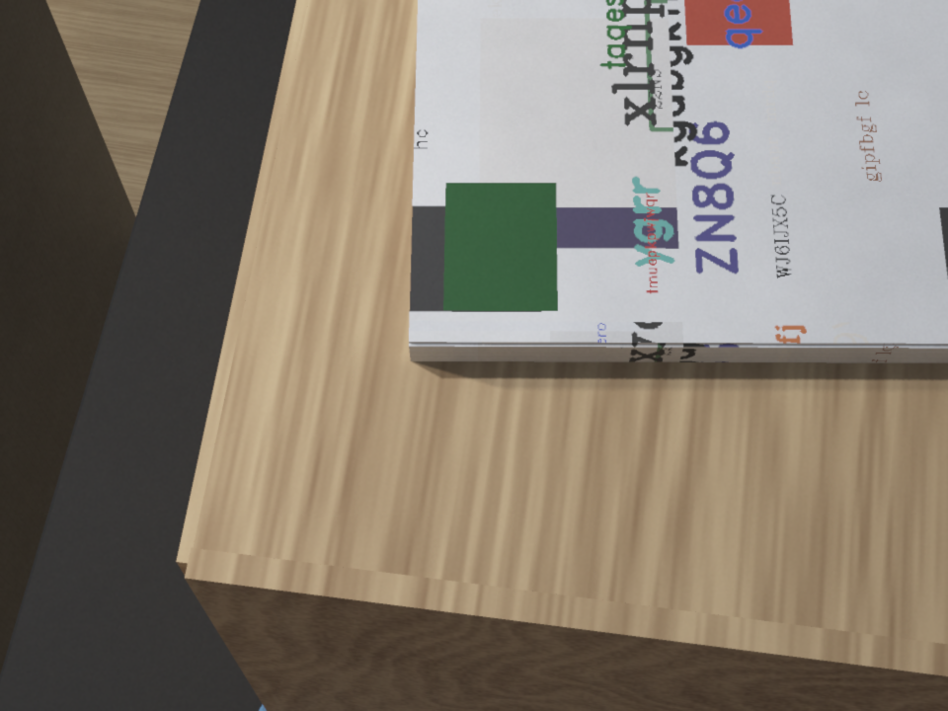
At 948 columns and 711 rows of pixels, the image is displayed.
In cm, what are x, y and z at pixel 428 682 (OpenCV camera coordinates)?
(-1.6, 11.1, 55.8)

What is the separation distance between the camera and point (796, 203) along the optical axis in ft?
1.664

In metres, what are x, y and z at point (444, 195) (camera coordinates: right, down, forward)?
(-0.009, -0.050, 0.510)

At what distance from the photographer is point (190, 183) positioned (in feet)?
3.176

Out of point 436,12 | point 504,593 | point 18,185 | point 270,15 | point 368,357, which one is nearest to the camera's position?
point 504,593

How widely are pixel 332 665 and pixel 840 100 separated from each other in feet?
0.820

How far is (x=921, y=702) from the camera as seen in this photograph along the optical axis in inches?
19.33

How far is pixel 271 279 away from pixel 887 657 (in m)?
0.216

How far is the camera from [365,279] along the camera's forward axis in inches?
20.16

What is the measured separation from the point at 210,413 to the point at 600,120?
0.501 feet

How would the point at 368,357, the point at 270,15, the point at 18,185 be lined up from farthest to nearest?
1. the point at 18,185
2. the point at 270,15
3. the point at 368,357

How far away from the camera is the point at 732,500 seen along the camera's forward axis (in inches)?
18.96

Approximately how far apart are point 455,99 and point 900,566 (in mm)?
199

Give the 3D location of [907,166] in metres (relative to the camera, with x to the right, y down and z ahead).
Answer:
(0.135, -0.059, 0.512)

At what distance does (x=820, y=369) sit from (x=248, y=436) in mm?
174

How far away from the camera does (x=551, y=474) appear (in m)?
0.485

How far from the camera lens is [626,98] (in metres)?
0.523

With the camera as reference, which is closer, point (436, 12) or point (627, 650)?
point (627, 650)

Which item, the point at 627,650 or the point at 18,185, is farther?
the point at 18,185

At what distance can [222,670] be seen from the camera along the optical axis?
85.1 cm

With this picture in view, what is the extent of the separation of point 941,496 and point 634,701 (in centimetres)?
12.7

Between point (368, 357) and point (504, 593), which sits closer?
point (504, 593)

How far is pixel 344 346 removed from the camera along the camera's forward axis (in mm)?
503
